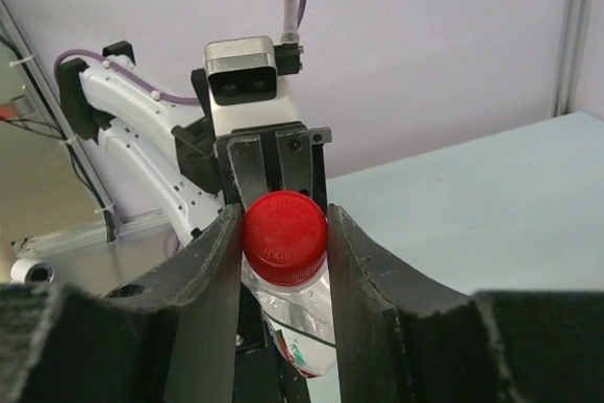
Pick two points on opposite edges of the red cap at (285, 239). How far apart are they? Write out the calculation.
True size ≈ 3.2 cm
Opposite edges: (285, 191), (285, 284)
Size in the image = 284 - 191 = 93 px
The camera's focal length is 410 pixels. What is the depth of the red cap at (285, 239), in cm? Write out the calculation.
Distance = focal length * true size / size in the image = 410 * 3.2 / 93 = 14.1 cm
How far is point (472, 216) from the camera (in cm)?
67.8
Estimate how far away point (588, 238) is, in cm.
58.5
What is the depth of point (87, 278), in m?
0.76
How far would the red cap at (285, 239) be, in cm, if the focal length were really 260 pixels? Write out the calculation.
Distance = focal length * true size / size in the image = 260 * 3.2 / 93 = 8.9 cm
